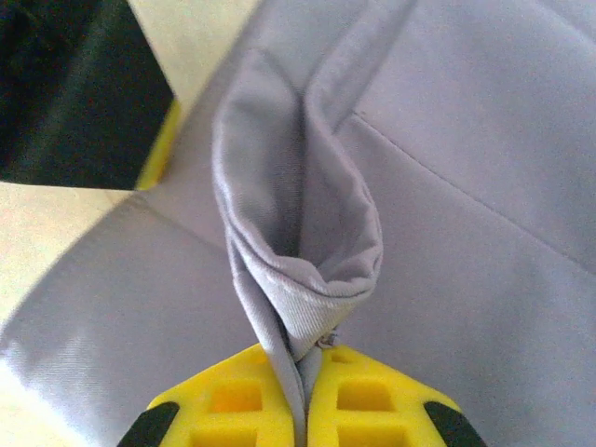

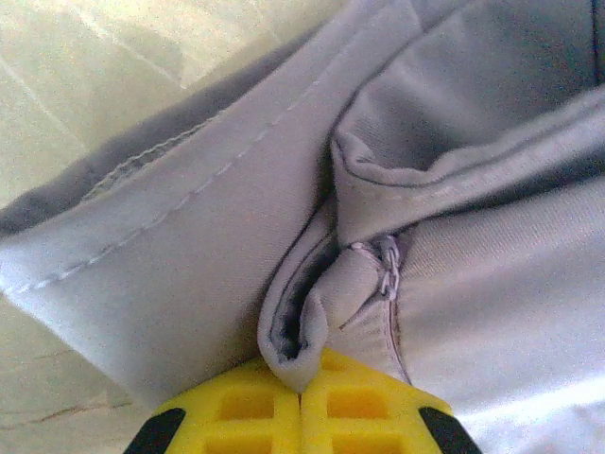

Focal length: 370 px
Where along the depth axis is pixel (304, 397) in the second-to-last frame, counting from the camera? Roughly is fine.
about 66 mm
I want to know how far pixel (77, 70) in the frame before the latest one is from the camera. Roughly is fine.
about 90 mm
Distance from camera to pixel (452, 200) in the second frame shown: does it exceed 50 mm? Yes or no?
yes
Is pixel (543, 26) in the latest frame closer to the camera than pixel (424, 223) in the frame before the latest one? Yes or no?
yes
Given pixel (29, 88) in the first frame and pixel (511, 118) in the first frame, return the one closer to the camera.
pixel (29, 88) in the first frame
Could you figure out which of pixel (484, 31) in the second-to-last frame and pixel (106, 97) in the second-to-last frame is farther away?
pixel (484, 31) in the second-to-last frame
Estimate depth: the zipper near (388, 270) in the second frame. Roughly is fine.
about 80 mm
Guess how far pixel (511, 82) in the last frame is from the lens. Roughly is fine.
about 91 mm
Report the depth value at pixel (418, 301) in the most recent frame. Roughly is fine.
about 85 mm
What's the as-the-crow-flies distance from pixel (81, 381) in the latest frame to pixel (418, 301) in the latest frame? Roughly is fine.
about 73 mm
